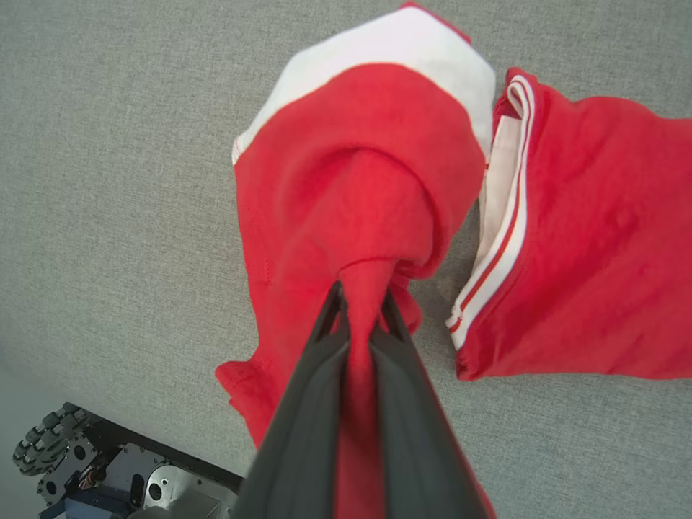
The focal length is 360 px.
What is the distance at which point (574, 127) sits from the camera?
0.646 feet

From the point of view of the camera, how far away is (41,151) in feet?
0.94

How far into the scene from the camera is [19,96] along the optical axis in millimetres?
295

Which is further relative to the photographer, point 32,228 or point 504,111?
point 32,228

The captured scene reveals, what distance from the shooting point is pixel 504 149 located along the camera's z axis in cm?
20.4

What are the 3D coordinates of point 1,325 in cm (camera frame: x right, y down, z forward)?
(-30.5, 5.8, 30.3)

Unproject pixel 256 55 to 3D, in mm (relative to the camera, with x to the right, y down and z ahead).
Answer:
(-59, -135, 232)

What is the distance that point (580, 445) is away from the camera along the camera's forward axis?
0.21 m

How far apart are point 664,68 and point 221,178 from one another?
278 mm

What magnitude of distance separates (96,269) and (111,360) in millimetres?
72

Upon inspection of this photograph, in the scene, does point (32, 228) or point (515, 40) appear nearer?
point (515, 40)

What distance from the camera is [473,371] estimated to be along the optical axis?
0.21 meters

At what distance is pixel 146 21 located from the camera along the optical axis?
10.07 inches

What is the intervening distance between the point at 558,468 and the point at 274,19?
13.28 inches

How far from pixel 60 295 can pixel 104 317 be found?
49 mm

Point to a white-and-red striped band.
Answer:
(497,238)

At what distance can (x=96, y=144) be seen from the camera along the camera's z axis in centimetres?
26.9
